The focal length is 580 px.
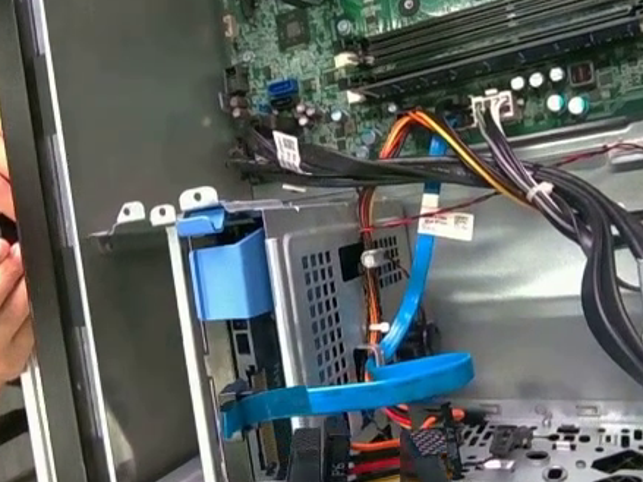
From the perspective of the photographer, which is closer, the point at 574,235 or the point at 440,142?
the point at 574,235

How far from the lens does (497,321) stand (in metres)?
0.322

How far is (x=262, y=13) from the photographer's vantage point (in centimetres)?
35.4

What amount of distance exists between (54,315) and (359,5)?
22.6cm

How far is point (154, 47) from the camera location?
0.992 ft

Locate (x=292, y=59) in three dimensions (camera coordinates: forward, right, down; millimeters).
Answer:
(347, -17, -109)

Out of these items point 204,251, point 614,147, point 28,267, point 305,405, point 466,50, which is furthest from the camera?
point 466,50

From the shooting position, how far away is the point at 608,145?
0.276 m

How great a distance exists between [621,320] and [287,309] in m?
0.111

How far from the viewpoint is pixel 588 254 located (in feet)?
0.715

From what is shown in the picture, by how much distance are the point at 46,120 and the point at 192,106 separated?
0.109 m

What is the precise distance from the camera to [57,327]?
0.229 metres

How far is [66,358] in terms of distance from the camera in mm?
228

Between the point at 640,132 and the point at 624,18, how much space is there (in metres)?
0.054

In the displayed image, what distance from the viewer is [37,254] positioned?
0.756 feet

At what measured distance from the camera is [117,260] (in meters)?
0.257

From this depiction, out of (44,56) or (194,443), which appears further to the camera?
(194,443)

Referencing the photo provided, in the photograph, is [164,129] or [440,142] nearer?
[440,142]

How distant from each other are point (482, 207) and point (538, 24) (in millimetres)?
98

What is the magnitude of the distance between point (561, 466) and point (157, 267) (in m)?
0.212

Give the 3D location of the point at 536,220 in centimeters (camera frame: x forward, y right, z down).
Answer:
(30.8, 11.5, -1.1)

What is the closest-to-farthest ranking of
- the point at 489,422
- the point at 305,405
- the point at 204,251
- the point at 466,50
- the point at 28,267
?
the point at 305,405, the point at 204,251, the point at 28,267, the point at 466,50, the point at 489,422

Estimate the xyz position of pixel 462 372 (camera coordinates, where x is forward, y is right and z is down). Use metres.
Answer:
(0.181, 0.044, 0.041)
